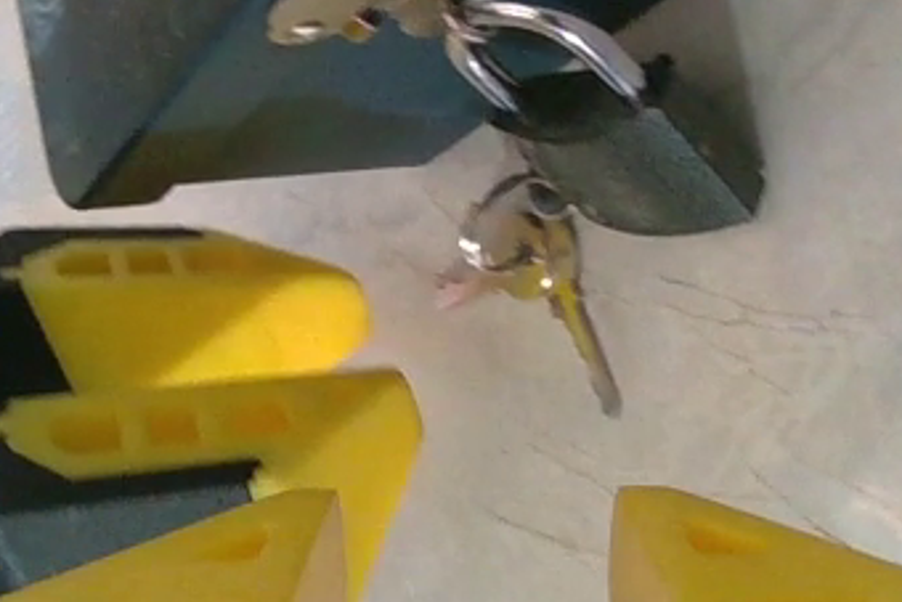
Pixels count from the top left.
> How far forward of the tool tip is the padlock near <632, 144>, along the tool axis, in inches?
2.3 in
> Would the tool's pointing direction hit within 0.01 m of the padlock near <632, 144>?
No
